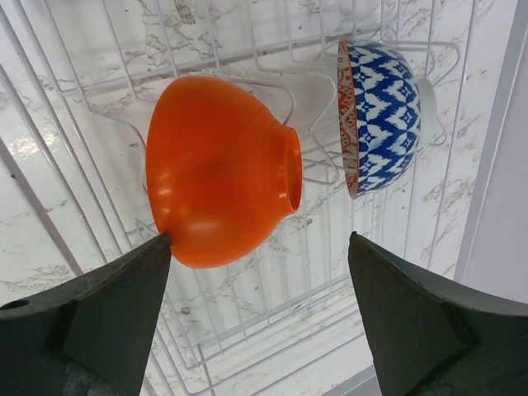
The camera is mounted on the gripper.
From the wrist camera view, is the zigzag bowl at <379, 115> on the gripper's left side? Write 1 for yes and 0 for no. 0
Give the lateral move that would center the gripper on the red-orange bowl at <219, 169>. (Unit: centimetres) Left: 1.8 centimetres
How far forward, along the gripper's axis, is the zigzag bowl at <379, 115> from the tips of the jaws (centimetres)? 7.7 centimetres
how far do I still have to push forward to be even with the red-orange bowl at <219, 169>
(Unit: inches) 1.1 inches
